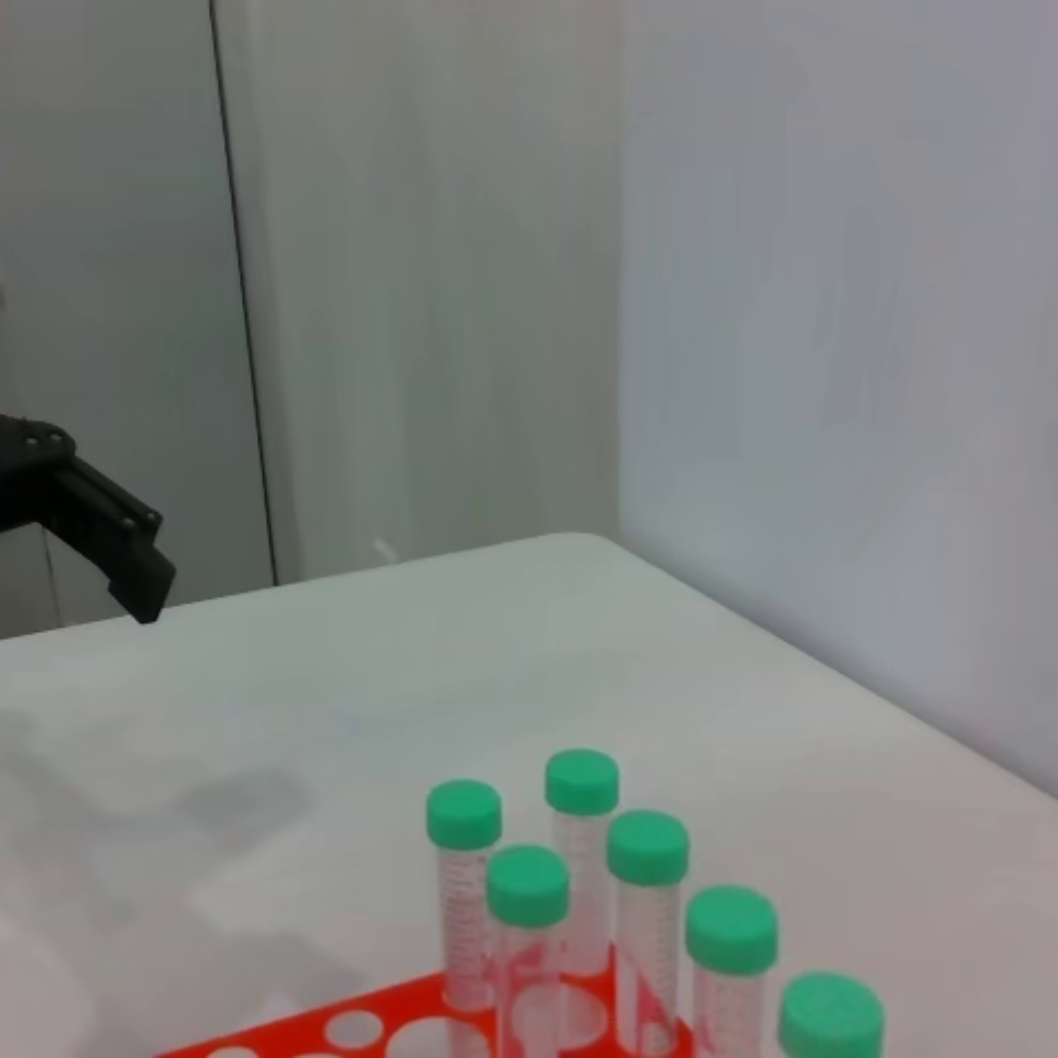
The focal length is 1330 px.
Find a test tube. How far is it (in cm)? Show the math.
Pixel: (730, 924)
Endpoints: (695, 972), (768, 972)
Apparent size = 768 − 695 = 73 px
Real size ≈ 1.7 cm
Depth = focal length × real size / apparent size = 1330 × 1.7 / 73 = 31.0 cm
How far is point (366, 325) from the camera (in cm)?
141.0
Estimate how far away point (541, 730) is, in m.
0.67
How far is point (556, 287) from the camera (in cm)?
108.6
